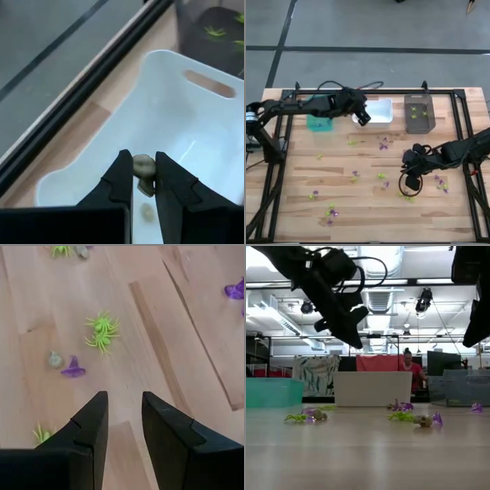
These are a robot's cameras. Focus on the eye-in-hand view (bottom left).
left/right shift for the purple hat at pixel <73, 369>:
Left by 4.5 cm
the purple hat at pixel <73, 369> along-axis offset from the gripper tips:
10.8 cm
